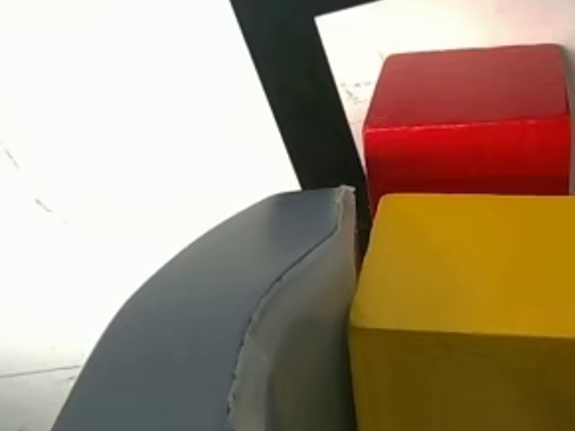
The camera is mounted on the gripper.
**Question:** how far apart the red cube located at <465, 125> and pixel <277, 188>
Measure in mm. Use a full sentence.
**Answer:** Measured point to point, the red cube located at <465, 125> and pixel <277, 188> are 75 mm apart.

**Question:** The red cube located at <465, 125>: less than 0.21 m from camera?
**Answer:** yes

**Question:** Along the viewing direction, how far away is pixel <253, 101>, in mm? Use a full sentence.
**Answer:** The distance from the camera to pixel <253, 101> is 197 mm.

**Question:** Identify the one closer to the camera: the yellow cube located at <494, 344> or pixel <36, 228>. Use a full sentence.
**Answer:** Of the yellow cube located at <494, 344> and pixel <36, 228>, the shallower in depth is the yellow cube located at <494, 344>.

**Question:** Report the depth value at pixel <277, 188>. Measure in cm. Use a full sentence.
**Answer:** The camera is separated from pixel <277, 188> by 20.9 cm.

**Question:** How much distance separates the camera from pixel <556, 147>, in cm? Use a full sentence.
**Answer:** Pixel <556, 147> appears at a camera distance of 14.2 cm.

